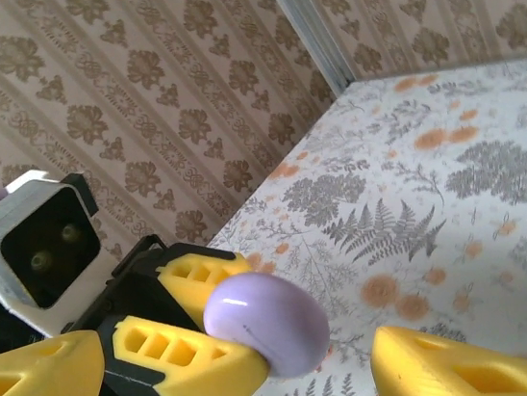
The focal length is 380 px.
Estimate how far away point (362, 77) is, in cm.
81.7
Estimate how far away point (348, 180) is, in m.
0.560
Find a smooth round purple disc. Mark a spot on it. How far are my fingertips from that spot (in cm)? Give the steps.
Where the fingertips would meet: pixel (237, 346), depth ≈ 9.3 cm
Smooth round purple disc: pixel (261, 311), depth ≈ 13.0 cm
Forward = object depth − fingertip depth = 13.0 − 9.3 = 3.7 cm
Right of the fingertips ≈ 0.9 cm
Down from the fingertips ≈ 0.2 cm
Straight-line distance = √(forward² + right² + down²) = √(3.7² + 0.9² + 0.2²) = 3.8 cm
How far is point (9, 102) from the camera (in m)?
0.582
